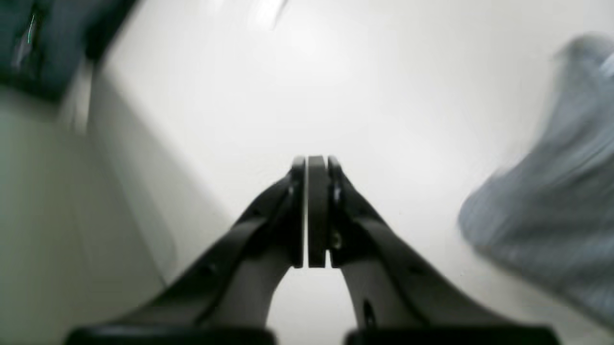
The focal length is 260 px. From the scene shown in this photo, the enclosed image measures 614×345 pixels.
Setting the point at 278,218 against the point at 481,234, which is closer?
the point at 278,218

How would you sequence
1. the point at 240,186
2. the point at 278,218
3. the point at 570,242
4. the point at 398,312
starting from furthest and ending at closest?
1. the point at 240,186
2. the point at 570,242
3. the point at 278,218
4. the point at 398,312

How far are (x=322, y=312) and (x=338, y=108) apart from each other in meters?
0.251

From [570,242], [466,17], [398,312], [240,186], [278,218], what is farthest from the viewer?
[240,186]

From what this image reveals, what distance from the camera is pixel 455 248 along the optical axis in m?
0.237

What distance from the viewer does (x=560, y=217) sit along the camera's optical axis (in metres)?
0.201

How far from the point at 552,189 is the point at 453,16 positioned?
20.1cm

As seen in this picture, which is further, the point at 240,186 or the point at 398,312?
the point at 240,186

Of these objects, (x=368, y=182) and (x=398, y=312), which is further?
(x=368, y=182)

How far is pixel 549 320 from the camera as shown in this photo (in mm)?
194

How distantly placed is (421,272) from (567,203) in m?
0.221

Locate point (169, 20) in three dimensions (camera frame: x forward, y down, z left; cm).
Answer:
(67.2, -40.3, 37.1)

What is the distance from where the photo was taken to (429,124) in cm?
27.2

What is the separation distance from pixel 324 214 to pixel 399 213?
200mm

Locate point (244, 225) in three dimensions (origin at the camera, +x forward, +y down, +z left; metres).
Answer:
(0.078, 0.015, 0.020)

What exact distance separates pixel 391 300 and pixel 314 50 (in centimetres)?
39.1

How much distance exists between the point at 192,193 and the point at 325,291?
0.327m

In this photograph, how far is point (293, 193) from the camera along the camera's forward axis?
0.095 meters

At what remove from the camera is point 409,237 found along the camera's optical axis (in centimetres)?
26.3

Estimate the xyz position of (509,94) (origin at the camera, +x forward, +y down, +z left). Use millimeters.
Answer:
(235, -74, -180)

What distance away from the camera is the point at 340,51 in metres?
0.357

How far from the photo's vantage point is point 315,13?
1.325 feet

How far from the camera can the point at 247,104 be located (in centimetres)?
45.2
